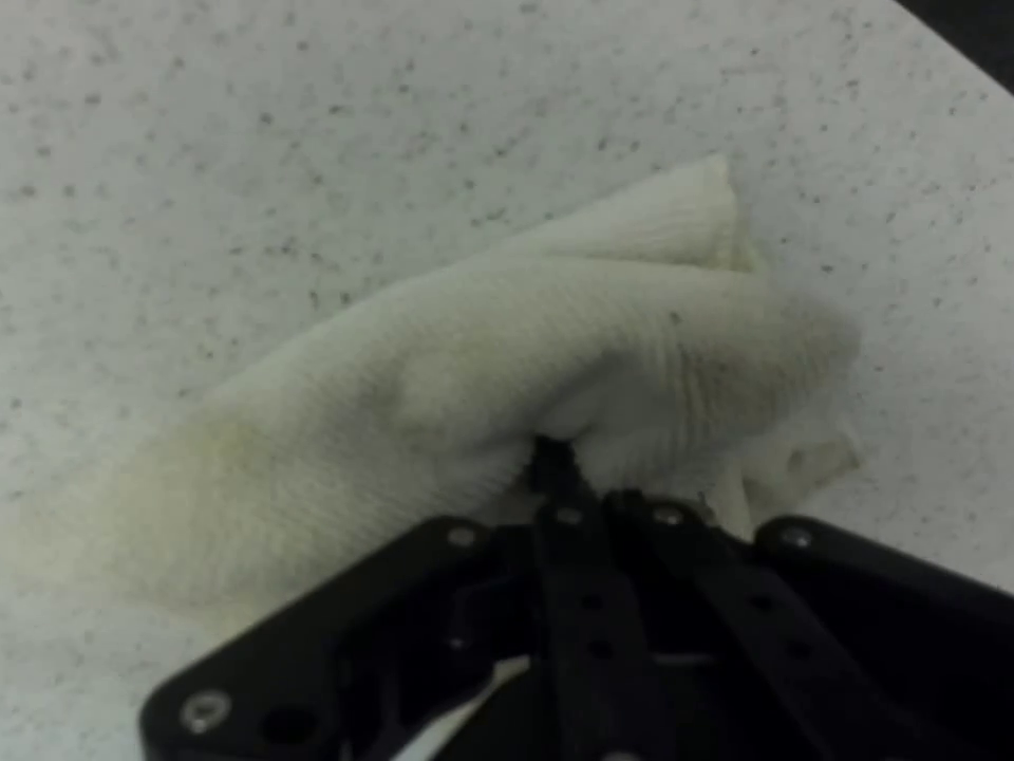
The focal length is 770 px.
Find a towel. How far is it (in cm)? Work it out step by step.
Position in the image: (613, 336)
Edge pixels: (120, 594), (824, 303)
Size in the image = sqrt((824 - 120)**2 + (594 - 303)**2) = 762 px
Real size ~ 15.7 cm
Distance = focal length * real size / size in the image = 770 * 15.7 / 762 = 15.9 cm
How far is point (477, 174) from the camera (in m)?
0.147
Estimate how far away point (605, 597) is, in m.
0.099
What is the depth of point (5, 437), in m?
0.152
